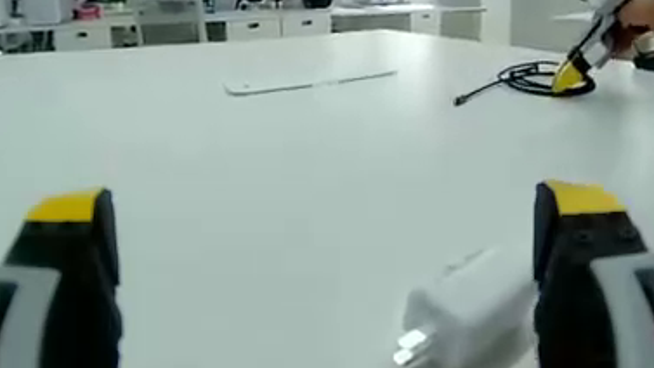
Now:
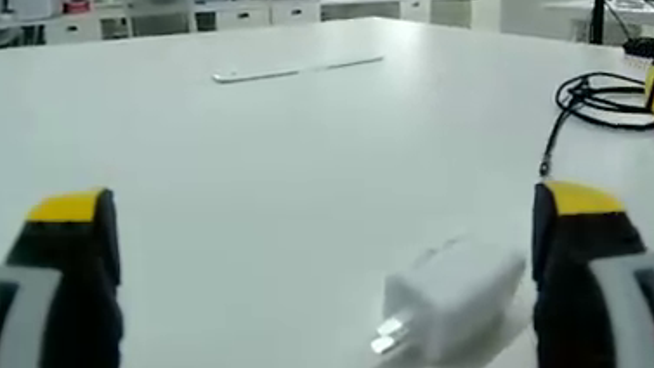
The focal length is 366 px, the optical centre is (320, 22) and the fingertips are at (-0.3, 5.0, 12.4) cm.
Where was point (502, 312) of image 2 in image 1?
[520, 325]
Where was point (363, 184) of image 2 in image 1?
[379, 200]
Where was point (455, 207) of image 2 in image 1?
[470, 221]
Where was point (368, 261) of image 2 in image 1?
[387, 275]
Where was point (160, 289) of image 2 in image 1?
[172, 299]
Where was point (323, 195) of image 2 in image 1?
[339, 210]
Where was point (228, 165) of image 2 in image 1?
[241, 179]
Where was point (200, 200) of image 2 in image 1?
[213, 212]
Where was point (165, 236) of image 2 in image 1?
[176, 247]
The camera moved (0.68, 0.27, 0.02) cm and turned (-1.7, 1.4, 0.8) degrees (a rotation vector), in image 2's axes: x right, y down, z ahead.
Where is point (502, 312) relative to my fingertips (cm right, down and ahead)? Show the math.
Same point in image 1: (520, 325)
Lens distortion: too large to triangulate
Estimated depth ≈ 9.8 cm
Right of the camera ≈ 7.4 cm
Down from the camera ≈ 11.7 cm
Offset = (right, down, depth) - fingertips = (7.4, 11.7, 9.8) - (-0.3, 5.0, 12.4) = (7.7, 6.7, -2.6) cm
If I closed now, would that point be between the fingertips? no
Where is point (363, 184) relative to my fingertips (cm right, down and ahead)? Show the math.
Same point in image 1: (379, 200)
Lens distortion: too large to triangulate
Estimated depth ≈ 23.9 cm
Right of the camera ≈ 3.0 cm
Down from the camera ≈ 11.4 cm
Offset = (right, down, depth) - fingertips = (3.0, 11.4, 23.9) - (-0.3, 5.0, 12.4) = (3.3, 6.4, 11.5) cm
If I closed now, would that point be between the fingertips? no
